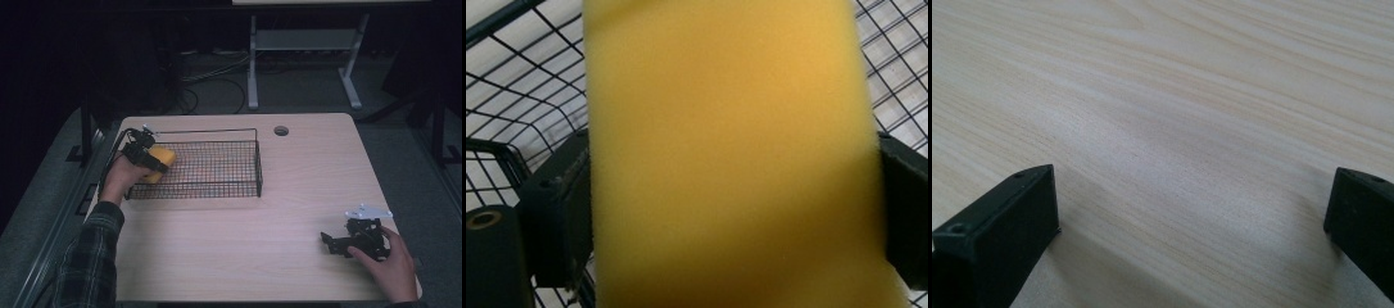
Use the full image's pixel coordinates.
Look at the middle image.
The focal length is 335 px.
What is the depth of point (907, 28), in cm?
15.5
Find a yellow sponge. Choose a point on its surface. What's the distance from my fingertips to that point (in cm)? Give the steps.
Where the fingertips would meet: pixel (728, 142), depth ≈ 11.2 cm
Yellow sponge: pixel (727, 147), depth ≈ 7.7 cm
Ahead = object depth - fingertip depth = 7.7 - 11.2 = -3.5 cm
Right of the fingertips ≈ -0.4 cm
Down from the fingertips ≈ -0.1 cm
Distance = √(ahead² + right² + down²) = √((-3.5)² + (-0.4)² + (-0.1)²) = 3.5 cm
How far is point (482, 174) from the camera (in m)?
0.150
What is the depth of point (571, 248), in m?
0.068
